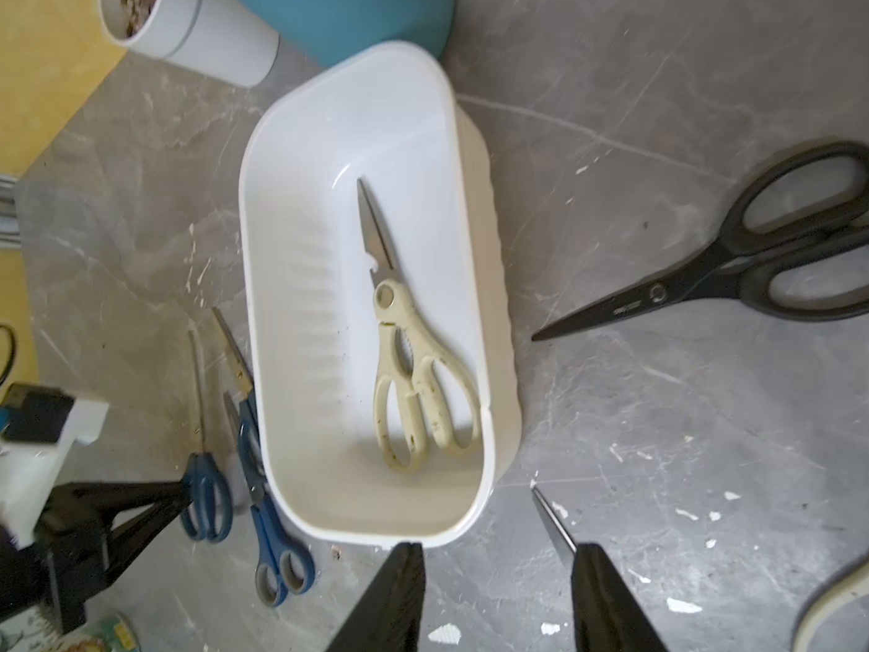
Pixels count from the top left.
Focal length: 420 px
**Of the slim dark-blue-handled steel scissors near (284, 574) and the blue vase, which is nearer to your fingertips?**
the blue vase

**Which is nearer the gripper, the black scissors near (812, 238) or the white storage box near (374, 119)?**
the black scissors

